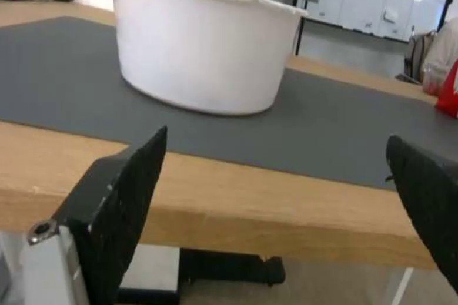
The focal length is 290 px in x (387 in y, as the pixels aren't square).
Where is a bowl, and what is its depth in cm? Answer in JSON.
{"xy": [201, 46], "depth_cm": 25.8}
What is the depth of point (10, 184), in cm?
16.3
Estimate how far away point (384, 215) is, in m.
0.23
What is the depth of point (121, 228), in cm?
9.2
